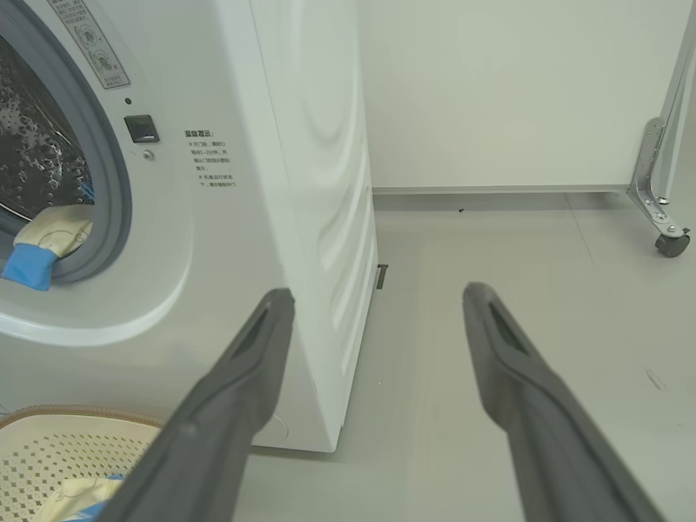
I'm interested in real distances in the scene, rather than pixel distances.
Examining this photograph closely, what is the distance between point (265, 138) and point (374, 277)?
0.556m

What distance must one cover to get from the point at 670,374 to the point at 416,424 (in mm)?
407

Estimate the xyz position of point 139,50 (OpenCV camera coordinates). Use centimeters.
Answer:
(-14.0, -14.2, 28.9)

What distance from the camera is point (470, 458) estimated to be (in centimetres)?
57.5

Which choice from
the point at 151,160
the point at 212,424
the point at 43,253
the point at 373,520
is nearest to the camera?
the point at 212,424

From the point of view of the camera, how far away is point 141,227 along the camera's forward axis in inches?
16.45

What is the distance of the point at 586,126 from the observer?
864 millimetres

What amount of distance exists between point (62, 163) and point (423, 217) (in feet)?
2.493

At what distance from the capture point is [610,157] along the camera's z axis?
2.947 feet

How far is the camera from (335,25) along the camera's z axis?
19.91 inches

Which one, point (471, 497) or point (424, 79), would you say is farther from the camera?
point (424, 79)

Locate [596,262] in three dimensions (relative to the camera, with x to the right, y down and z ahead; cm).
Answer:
(51.9, 0.4, 85.7)

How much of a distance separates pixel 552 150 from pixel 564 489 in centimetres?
98.4

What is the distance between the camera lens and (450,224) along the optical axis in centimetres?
103.6

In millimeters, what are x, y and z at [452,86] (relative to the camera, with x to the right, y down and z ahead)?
(216, -360, 853)

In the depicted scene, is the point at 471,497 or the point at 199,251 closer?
the point at 199,251

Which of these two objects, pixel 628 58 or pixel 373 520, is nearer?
pixel 373 520

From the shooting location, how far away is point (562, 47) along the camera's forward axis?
776mm

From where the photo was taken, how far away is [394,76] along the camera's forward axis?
858mm

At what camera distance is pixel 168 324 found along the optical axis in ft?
1.527

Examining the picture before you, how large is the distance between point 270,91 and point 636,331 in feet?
2.357

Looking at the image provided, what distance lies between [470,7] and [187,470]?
893mm

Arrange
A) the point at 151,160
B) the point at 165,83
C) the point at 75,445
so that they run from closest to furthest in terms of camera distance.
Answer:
1. the point at 165,83
2. the point at 151,160
3. the point at 75,445
